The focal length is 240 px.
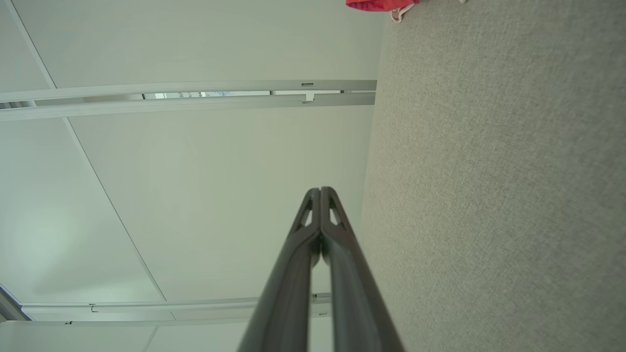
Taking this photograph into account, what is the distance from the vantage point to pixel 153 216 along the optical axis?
898mm

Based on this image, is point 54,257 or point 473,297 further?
point 54,257

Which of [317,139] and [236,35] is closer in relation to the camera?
[236,35]

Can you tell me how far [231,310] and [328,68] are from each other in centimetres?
116.3

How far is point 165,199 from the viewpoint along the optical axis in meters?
0.87

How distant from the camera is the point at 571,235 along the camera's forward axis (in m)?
0.12

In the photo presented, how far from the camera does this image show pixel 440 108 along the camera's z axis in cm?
22.2

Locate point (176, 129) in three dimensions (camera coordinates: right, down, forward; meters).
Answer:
(-0.423, -0.140, 0.751)

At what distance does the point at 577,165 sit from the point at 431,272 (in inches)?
6.84

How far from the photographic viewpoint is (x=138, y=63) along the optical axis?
0.66 m

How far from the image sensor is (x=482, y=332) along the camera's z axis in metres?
0.19

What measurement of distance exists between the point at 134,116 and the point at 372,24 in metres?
0.75

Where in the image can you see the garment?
(381, 4)

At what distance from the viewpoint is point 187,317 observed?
3.815 feet

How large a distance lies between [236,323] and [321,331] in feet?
1.36

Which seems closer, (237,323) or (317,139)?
(317,139)

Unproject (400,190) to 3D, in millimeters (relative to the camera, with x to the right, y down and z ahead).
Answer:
(117, 22, 317)

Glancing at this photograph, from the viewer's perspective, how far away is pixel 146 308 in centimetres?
111.5
